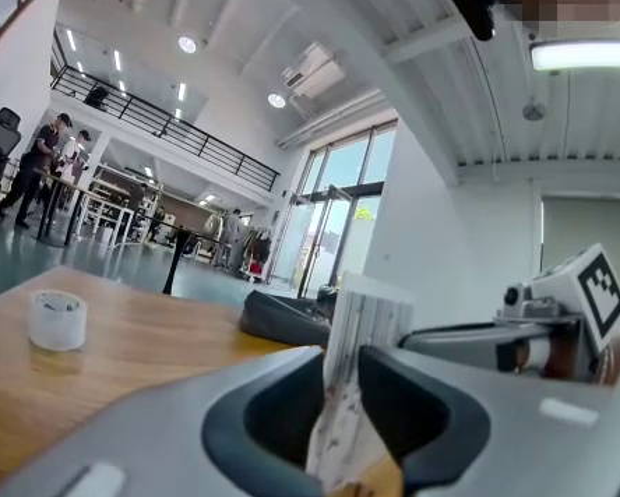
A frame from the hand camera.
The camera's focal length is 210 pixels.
Find how much deeper the surface at (257,94) is than the surface at (367,164) in this image. Use a full sentence.
Answer: The extra depth of the surface at (257,94) over the surface at (367,164) is 1.0 m.
Tell me the distance between the camera and the surface at (412,53). Use a full sentence.
Answer: The picture puts the surface at (412,53) at a depth of 1.1 m.
The surface at (373,339) — depth? Use a full sentence.
Answer: The z-distance from the camera to the surface at (373,339) is 0.1 m.
I want to know how far the surface at (277,288) is from the camera. Tell me briefly.
Answer: The depth of the surface at (277,288) is 4.6 m.
Is the separation between the surface at (451,298) and the camera under 1.1 m? Yes or no?
Answer: no
